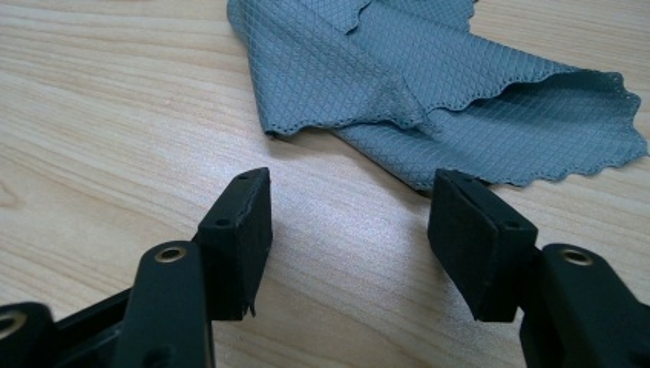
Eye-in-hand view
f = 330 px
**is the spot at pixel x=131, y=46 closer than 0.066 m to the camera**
no

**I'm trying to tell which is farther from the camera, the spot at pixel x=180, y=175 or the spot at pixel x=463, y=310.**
the spot at pixel x=180, y=175

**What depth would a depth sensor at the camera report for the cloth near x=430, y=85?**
0.134 m

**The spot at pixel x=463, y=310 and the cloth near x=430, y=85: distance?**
0.085 m

